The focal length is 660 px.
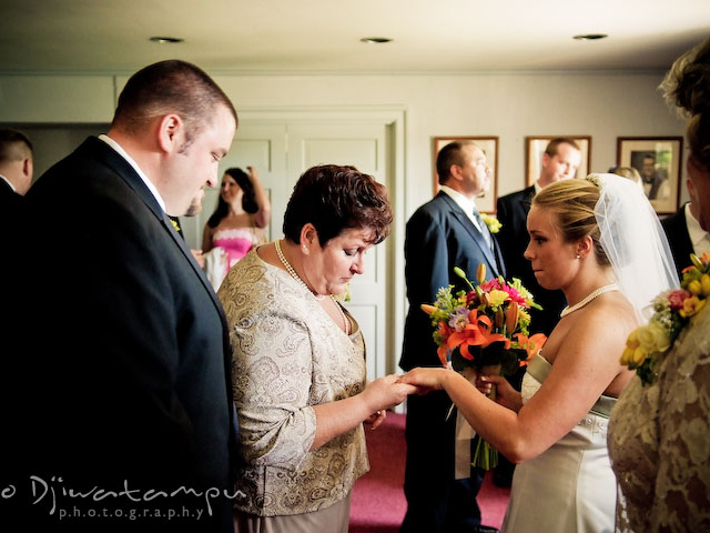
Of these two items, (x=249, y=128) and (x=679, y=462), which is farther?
(x=249, y=128)

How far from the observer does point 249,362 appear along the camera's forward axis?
1609 millimetres

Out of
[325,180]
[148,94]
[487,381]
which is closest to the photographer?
[148,94]

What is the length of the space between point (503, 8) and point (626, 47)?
1.71m

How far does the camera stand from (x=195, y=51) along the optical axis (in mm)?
5717

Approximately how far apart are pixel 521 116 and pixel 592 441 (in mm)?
5043

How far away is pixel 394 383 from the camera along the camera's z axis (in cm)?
188

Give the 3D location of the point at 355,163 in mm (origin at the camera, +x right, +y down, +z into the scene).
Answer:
(5, -1039, 6703)

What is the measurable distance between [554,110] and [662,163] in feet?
3.90

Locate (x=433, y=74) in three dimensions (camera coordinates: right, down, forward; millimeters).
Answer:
(761, -1861, 6440)

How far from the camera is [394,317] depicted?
264 inches

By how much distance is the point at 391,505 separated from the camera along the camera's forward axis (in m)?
4.20

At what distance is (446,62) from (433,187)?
1.17m

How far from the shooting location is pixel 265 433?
1.62 metres

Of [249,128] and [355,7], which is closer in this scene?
[355,7]

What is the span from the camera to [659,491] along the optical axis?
1.09 meters

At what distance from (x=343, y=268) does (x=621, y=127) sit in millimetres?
5476

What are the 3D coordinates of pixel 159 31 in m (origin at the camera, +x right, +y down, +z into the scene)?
(-1.49, -1.78, 5.03)

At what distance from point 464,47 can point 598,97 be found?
1714 mm

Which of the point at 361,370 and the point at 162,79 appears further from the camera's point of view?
the point at 361,370

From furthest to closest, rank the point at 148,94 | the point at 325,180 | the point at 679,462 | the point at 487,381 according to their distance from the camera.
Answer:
the point at 487,381 → the point at 325,180 → the point at 148,94 → the point at 679,462

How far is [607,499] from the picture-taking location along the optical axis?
188cm

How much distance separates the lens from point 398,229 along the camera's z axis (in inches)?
257
